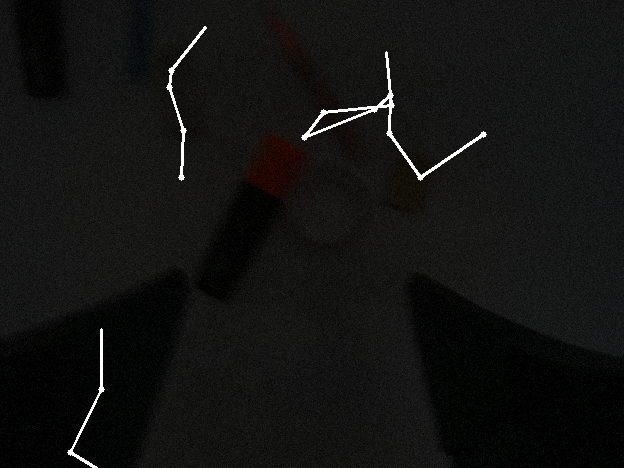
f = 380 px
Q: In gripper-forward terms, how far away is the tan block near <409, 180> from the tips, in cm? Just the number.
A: 8.6
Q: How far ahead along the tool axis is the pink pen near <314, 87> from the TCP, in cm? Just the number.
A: 13.7
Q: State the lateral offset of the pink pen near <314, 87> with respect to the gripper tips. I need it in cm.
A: right 0.7
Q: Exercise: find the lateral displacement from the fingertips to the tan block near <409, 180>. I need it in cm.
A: right 6.3
